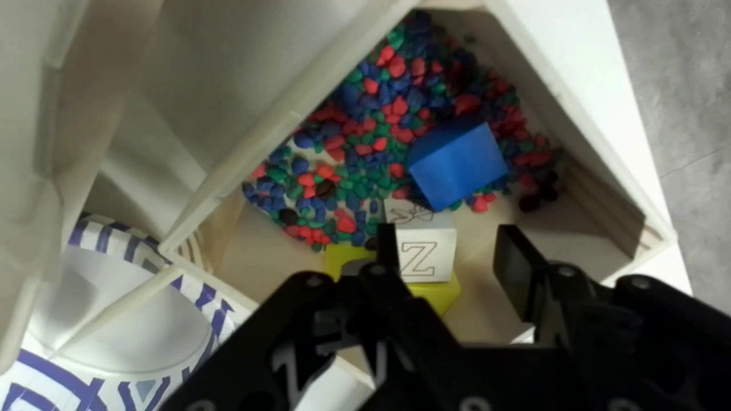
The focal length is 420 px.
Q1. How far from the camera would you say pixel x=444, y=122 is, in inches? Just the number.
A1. 7.1

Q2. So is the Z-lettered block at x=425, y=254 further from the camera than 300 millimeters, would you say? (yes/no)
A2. No.

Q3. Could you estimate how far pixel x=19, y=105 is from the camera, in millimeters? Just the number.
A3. 126

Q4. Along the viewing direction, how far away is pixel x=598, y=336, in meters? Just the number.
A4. 0.090

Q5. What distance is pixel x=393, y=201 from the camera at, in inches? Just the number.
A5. 7.8

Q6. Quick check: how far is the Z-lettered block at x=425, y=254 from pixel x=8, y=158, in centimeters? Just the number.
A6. 15.4

